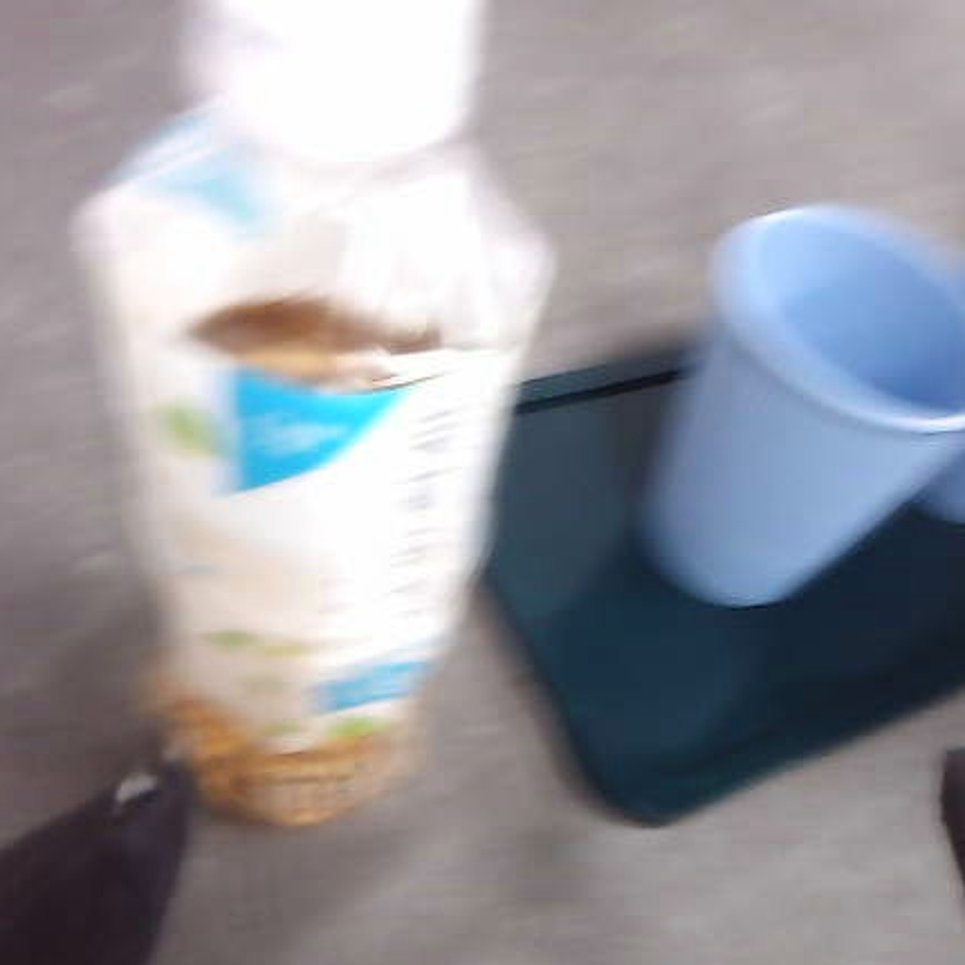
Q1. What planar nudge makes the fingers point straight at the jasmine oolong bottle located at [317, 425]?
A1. 3.4 cm to the left, then 3.8 cm up.

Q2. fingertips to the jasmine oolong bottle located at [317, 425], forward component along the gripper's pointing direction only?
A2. 2.7 cm.

